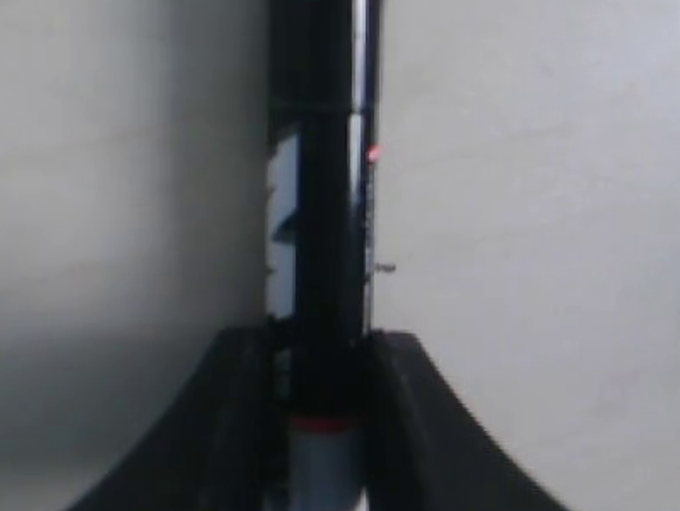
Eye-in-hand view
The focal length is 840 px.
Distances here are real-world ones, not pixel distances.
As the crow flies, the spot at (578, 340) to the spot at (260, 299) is 5 cm.
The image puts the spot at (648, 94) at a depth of 13 cm.
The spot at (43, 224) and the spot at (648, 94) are 9 cm apart.
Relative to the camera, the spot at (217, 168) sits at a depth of 11 cm.
